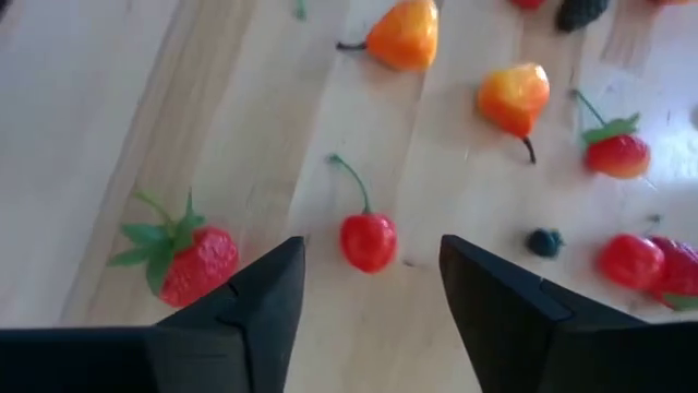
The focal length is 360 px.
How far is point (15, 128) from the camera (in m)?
0.142
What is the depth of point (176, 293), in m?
0.119
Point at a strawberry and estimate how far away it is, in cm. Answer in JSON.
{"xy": [674, 289], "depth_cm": 16.3}
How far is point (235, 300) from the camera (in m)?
0.066
